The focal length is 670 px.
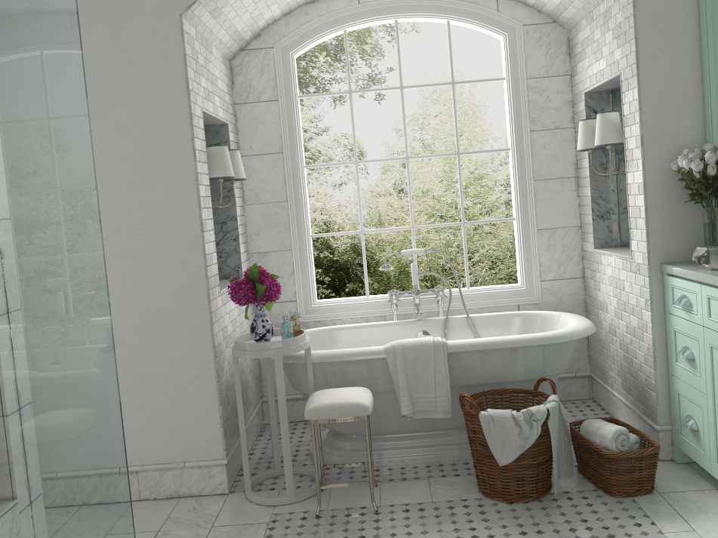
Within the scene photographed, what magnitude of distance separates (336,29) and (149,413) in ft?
9.63

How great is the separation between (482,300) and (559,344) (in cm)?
104

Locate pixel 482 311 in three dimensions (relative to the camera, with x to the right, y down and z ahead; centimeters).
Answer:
(92, 32, 503)

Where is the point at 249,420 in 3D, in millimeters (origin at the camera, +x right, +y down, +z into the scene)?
(-747, 1034, 4624)

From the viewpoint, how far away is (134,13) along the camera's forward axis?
369 centimetres

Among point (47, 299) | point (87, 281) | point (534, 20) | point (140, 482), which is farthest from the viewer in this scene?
point (534, 20)

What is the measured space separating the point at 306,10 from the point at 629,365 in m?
3.32

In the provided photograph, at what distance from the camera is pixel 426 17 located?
15.8 ft

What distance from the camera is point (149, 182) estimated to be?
3.79 meters

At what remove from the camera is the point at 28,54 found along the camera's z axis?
2.14m

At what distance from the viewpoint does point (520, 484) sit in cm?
350

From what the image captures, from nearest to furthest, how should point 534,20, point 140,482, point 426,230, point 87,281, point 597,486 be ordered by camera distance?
point 87,281 → point 597,486 → point 140,482 → point 534,20 → point 426,230

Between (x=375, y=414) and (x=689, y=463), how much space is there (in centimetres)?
181

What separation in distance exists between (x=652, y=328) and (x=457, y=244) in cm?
632

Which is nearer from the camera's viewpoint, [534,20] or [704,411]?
[704,411]

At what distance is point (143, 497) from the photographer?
13.1 ft

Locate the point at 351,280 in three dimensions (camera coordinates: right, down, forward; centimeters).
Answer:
(-11, 17, 1017)

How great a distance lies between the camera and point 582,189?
4.82 meters

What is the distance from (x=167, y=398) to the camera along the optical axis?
392 cm

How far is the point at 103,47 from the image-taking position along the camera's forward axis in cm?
372

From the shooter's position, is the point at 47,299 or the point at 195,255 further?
the point at 195,255

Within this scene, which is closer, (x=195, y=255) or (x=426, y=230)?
(x=195, y=255)

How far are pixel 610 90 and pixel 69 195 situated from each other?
143 inches
